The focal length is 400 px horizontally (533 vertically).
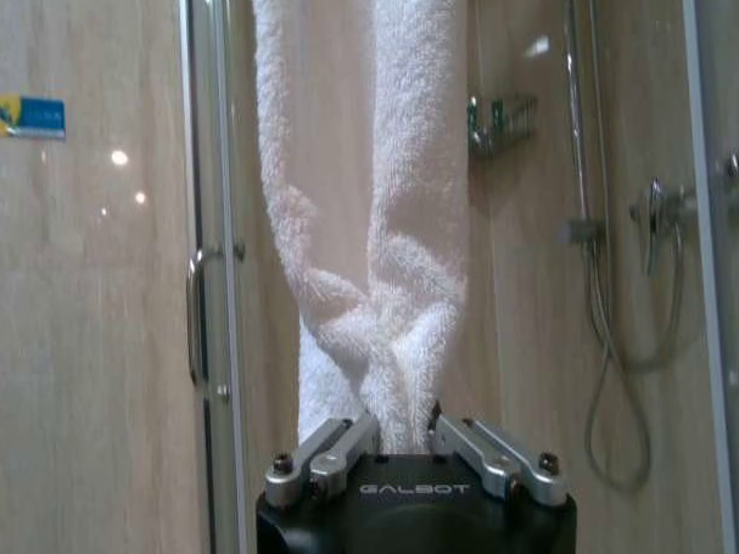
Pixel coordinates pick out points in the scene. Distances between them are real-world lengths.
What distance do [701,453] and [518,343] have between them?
1.524 feet

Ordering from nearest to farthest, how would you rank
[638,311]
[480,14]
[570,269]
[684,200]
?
[684,200] < [638,311] < [570,269] < [480,14]

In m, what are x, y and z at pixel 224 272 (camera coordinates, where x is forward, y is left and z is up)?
(0.517, 0.187, 0.005)

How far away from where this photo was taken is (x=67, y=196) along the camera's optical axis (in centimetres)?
84.2

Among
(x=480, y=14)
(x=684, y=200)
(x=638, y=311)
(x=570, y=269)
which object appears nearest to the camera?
(x=684, y=200)

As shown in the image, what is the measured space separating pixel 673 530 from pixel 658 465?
0.090 metres

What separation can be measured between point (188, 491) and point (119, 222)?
1.540 ft

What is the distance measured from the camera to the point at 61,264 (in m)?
0.832

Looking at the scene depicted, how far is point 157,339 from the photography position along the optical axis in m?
0.884

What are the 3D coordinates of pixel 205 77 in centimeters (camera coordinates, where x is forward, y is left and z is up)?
(55.2, 22.7, 20.7)

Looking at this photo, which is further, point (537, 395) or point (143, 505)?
point (537, 395)

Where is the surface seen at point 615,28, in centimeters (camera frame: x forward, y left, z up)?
(82.8, -52.9, 40.0)

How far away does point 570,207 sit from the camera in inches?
37.09

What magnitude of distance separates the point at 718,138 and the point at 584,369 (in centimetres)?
66.9

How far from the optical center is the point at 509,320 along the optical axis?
3.752 feet

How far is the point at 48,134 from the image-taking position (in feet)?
2.744

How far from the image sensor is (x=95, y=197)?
2.817ft

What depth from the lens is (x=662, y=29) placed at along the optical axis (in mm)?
747

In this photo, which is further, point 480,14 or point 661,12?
point 480,14

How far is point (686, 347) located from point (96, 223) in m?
1.200

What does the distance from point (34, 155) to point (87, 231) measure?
0.146 m

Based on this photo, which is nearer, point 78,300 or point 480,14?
point 78,300

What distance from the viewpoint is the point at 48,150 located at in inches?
32.88
